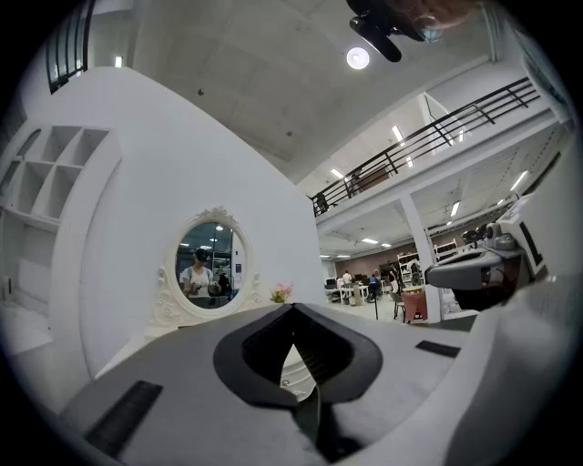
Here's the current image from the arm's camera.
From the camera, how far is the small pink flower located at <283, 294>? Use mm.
The camera is 875 mm from the small pink flower located at <283, 294>.

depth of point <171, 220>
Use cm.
Maybe 69.3 cm.

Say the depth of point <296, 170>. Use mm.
Roughly 5334 mm.

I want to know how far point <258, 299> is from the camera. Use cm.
It's 87.2 cm away.

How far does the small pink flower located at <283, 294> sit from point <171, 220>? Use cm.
My estimate is 87.0 cm.

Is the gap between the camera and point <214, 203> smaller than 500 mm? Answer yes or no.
No.

